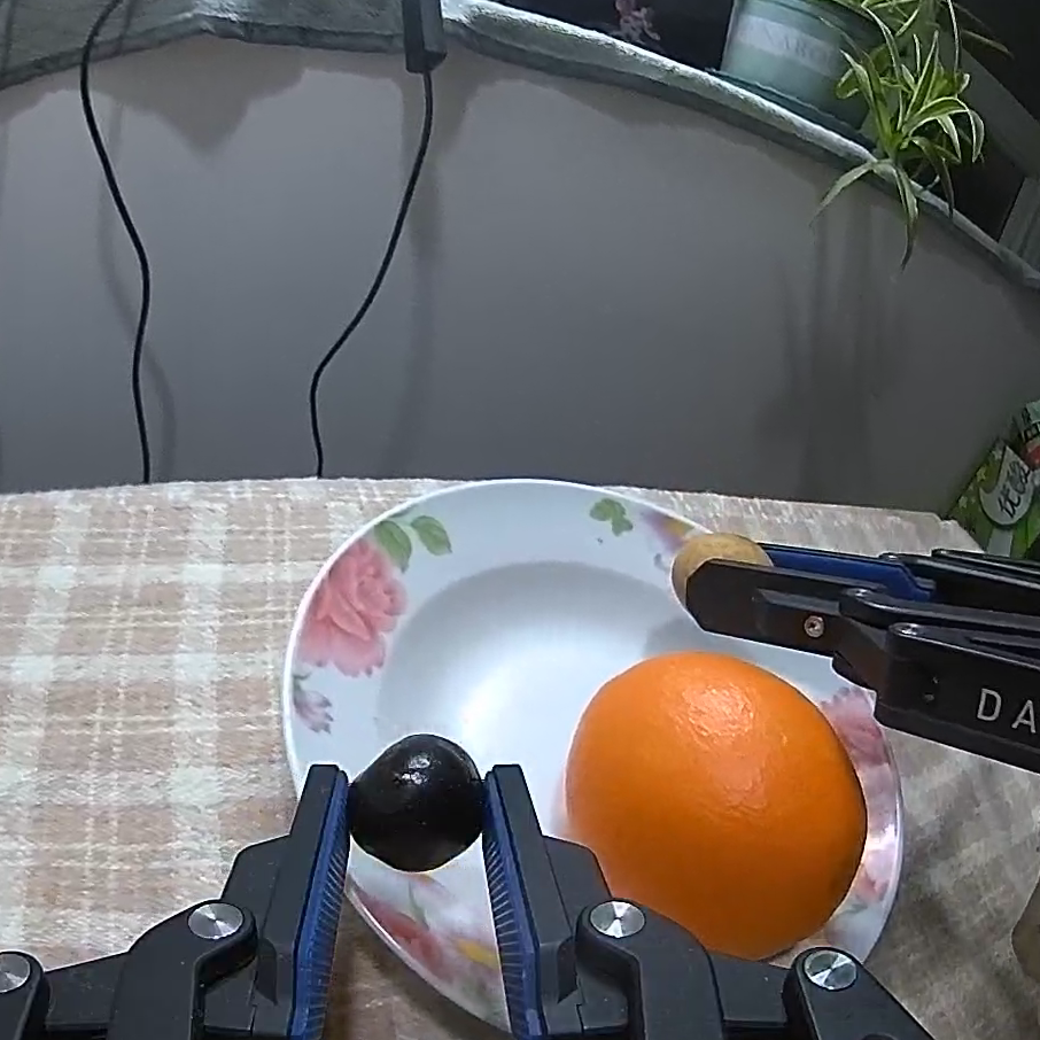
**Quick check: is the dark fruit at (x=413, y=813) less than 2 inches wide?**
yep

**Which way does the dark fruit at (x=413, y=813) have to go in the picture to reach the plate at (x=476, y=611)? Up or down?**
up

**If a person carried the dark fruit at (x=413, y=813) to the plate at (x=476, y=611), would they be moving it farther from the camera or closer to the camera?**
farther

